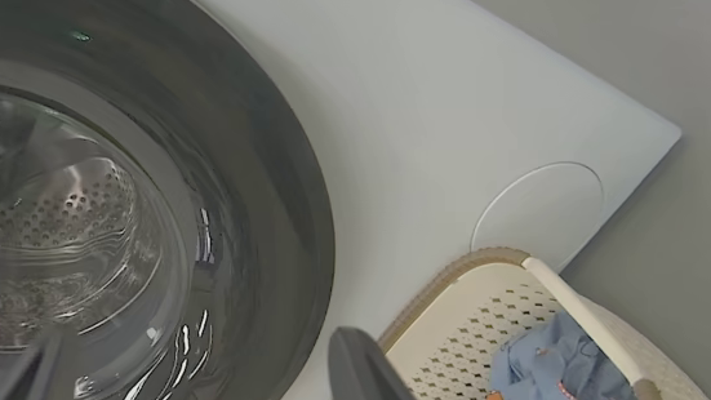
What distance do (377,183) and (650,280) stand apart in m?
0.242

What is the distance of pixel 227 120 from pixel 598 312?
24.5 centimetres

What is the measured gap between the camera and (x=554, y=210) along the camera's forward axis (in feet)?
1.826

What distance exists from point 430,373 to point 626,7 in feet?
1.279

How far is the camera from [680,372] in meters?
0.478

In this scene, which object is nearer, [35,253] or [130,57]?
[130,57]

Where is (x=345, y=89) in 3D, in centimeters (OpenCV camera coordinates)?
(-0.9, -7.1, 43.7)

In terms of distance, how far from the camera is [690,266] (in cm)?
54.7

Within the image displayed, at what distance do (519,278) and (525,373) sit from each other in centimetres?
7.3

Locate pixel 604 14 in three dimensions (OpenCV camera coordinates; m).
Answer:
(0.228, -0.173, 0.712)

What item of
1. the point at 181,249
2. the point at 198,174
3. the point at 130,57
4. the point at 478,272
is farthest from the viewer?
the point at 478,272

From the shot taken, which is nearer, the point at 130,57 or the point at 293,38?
the point at 130,57

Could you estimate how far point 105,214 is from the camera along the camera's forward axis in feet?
1.515

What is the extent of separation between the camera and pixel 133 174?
16.64 inches

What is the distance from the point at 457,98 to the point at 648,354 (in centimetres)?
20.3

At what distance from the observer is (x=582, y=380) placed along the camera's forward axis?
0.463 m

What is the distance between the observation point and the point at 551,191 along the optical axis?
545mm

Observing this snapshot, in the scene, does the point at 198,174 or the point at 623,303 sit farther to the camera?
the point at 623,303

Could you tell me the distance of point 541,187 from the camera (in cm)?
54.0

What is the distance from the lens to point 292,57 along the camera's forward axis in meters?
0.414

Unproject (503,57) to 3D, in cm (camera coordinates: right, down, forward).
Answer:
(9.2, -9.1, 47.1)

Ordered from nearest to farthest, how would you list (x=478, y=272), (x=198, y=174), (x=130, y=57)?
(x=130, y=57) < (x=198, y=174) < (x=478, y=272)

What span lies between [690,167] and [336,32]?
323 mm
